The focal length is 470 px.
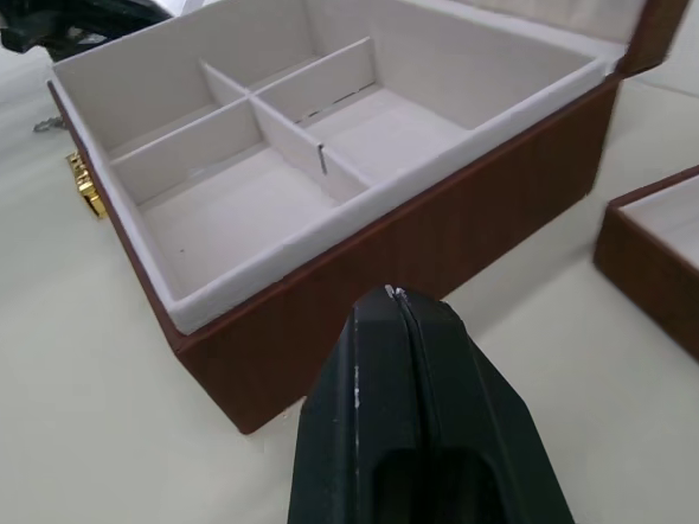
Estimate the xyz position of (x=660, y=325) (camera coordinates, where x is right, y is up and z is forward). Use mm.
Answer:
(101, -21, 146)

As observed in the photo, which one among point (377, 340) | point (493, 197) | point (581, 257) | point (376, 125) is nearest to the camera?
point (377, 340)

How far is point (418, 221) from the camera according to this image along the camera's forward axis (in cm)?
13.7

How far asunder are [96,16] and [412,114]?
22.0 centimetres

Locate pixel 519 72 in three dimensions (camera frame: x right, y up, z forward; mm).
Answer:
(70, 78, 189)

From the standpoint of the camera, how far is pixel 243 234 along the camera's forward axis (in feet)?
0.69

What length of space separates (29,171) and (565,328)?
325 millimetres

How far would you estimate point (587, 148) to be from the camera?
168mm

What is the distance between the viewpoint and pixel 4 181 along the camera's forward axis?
0.29m

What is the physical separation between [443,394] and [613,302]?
126 mm

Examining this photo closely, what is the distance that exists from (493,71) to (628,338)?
0.12m

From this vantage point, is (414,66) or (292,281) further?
(414,66)

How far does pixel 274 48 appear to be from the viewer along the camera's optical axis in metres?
0.30

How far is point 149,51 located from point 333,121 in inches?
4.46

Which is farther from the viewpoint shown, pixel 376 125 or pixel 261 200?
pixel 376 125

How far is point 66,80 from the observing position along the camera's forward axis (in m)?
0.25

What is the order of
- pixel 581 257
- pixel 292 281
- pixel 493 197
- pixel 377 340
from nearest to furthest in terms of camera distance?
pixel 377 340 < pixel 292 281 < pixel 493 197 < pixel 581 257

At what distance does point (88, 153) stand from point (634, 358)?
209 millimetres

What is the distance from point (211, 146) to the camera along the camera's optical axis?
23.8 centimetres

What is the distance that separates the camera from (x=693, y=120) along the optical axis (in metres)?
0.22

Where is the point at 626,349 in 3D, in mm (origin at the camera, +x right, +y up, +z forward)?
(89, -28, 146)

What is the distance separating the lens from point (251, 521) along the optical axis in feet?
0.43

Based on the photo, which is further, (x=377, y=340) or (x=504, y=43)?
(x=504, y=43)
